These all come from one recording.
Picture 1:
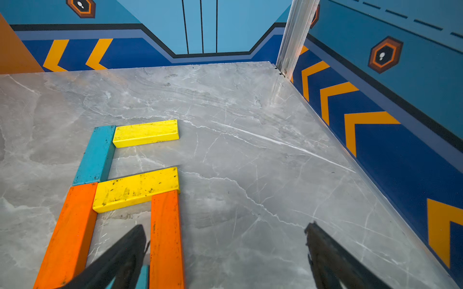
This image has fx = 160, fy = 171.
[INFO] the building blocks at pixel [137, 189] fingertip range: 14 cm
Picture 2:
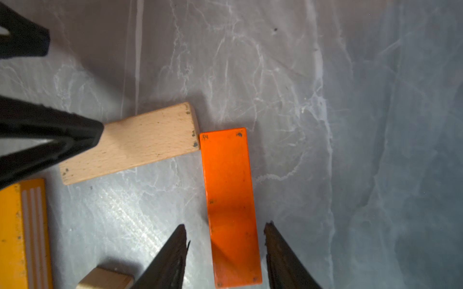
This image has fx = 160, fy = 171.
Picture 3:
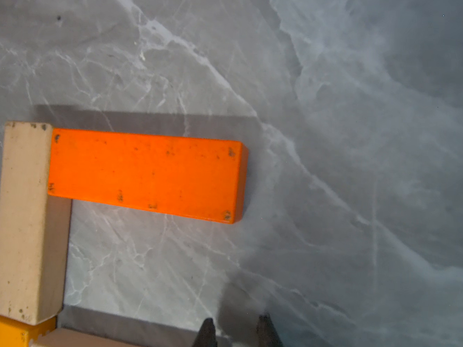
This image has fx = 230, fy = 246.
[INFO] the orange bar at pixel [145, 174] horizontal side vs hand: left
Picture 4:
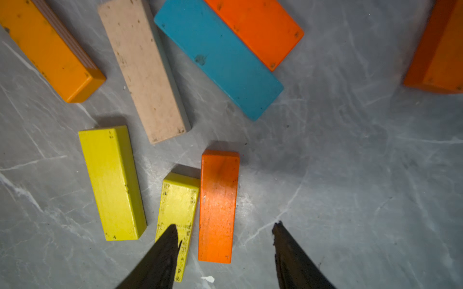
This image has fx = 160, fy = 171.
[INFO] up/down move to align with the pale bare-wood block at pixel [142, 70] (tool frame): up: 8 cm
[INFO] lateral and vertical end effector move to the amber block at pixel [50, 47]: left: 12 cm and up: 9 cm
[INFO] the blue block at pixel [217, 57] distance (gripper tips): 10 cm
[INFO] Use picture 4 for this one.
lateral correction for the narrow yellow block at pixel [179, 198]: left
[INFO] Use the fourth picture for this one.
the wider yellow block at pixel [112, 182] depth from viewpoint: 13 cm
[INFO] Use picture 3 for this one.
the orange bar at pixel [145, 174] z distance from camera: 9 cm
